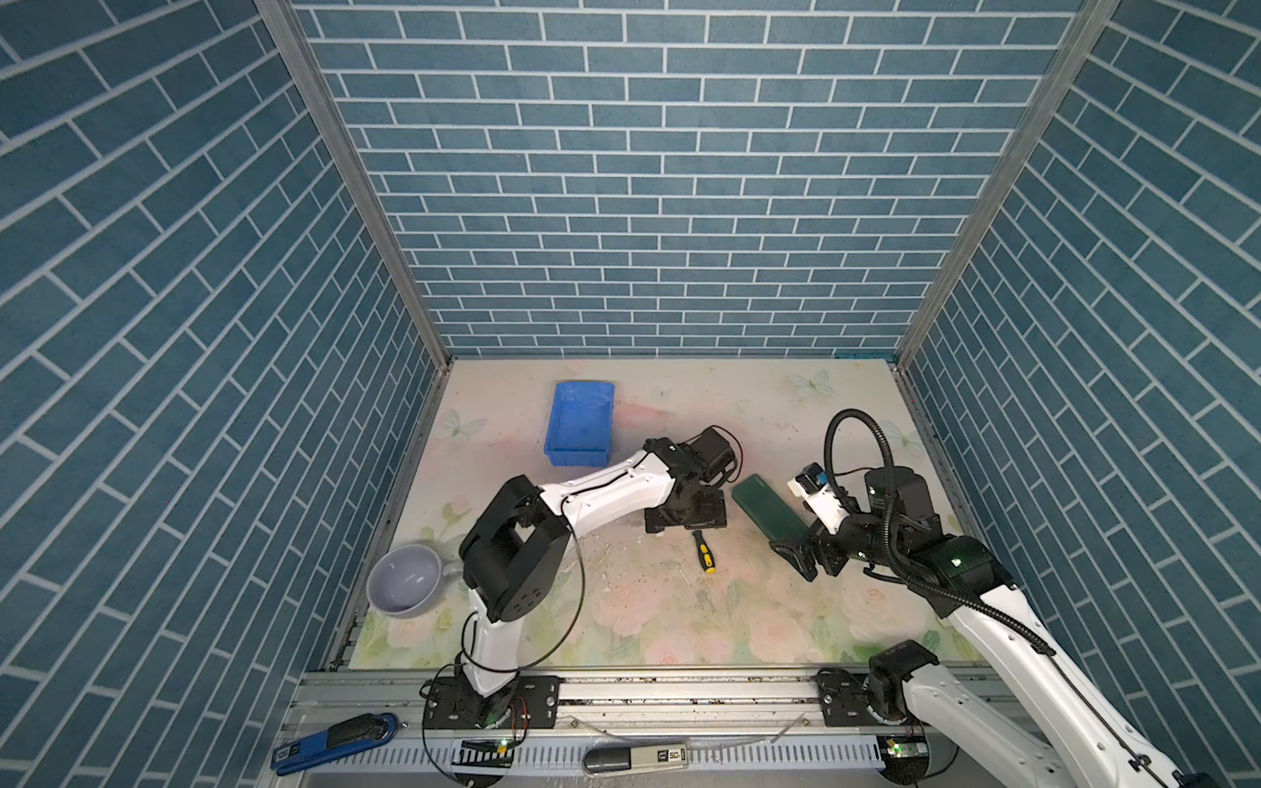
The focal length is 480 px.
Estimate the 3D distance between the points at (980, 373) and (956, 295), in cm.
19.9
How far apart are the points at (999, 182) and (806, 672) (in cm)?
94.4
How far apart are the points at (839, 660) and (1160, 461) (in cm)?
52.9
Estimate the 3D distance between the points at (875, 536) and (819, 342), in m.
0.712
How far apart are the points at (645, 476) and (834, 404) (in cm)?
72.1
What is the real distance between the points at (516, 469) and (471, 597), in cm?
52.3
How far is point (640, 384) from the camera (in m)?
1.192
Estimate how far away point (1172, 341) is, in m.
0.621
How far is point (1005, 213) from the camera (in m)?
0.918
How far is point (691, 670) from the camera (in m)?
0.805
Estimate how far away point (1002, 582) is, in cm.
50.4
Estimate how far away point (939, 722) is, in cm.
60.1
